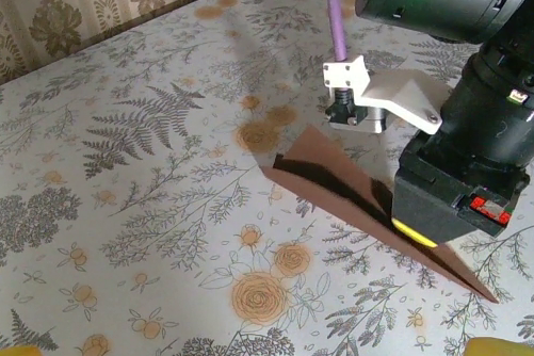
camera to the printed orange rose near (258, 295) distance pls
~30.1 cm

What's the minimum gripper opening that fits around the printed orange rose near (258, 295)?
~3.9 cm

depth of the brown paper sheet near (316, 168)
~36.8 cm

